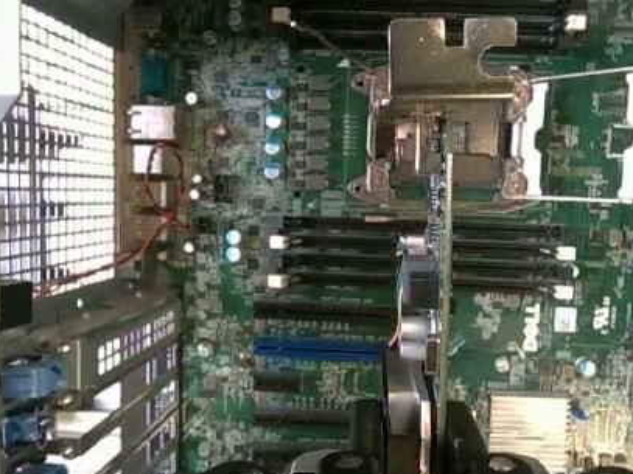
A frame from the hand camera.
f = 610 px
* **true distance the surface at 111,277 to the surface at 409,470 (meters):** 0.214
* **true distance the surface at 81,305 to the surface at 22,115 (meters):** 0.090
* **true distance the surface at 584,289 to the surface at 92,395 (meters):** 0.242
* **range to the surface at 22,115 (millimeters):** 227
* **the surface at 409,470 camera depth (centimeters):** 13.1
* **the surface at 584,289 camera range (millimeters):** 313
